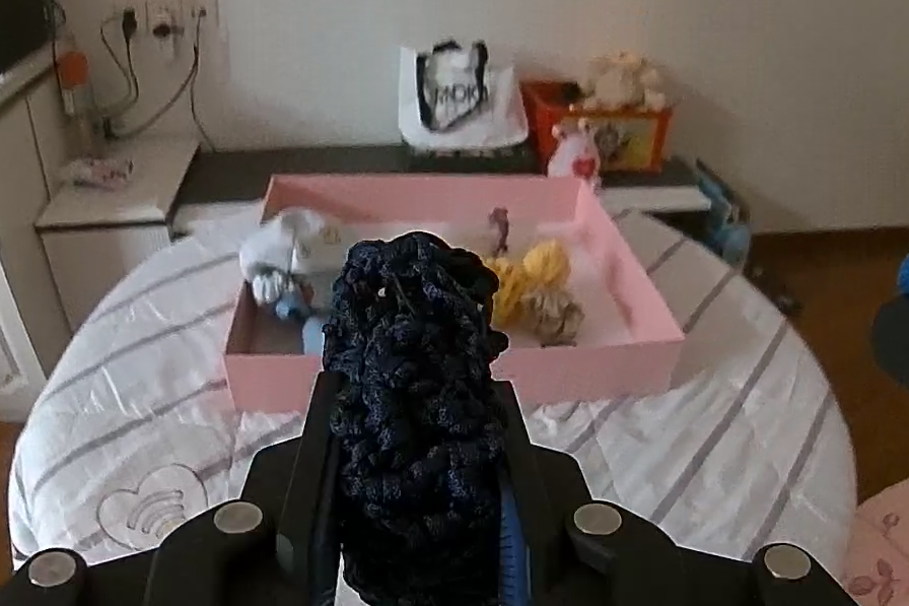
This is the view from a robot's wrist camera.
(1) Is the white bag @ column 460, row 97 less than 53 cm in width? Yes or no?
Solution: Yes.
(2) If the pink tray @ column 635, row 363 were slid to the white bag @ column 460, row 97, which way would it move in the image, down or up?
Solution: Up.
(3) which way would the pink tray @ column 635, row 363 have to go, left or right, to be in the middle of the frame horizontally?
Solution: Left.
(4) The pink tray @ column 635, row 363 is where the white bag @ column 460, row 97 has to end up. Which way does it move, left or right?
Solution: Right.
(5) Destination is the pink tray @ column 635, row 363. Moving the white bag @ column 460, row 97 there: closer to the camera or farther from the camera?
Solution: Closer.
